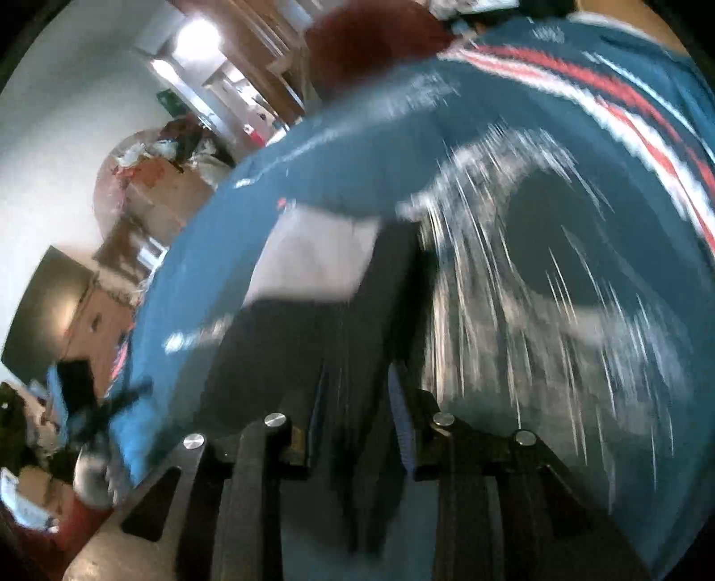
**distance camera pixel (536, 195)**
19.4 centimetres.

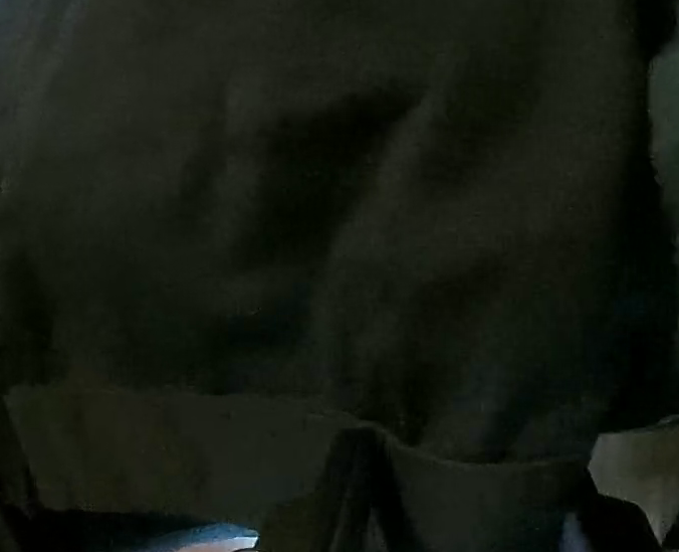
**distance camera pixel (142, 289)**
16.5 centimetres.

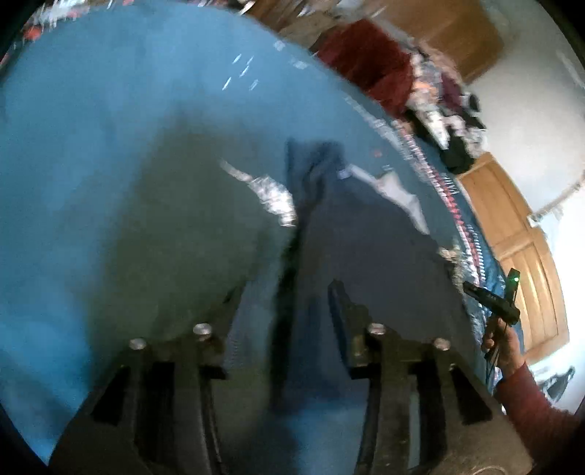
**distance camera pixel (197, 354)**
6.7 centimetres.

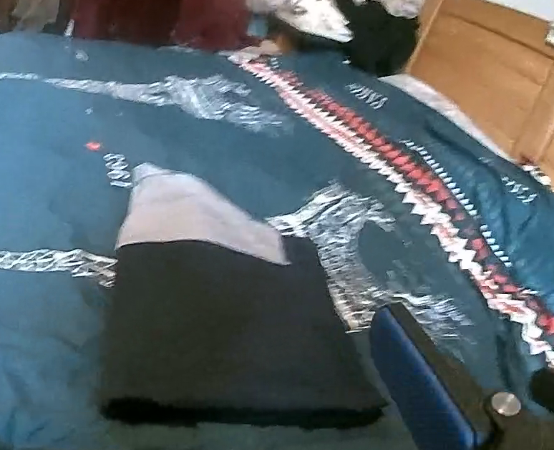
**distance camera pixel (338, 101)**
117.7 centimetres.

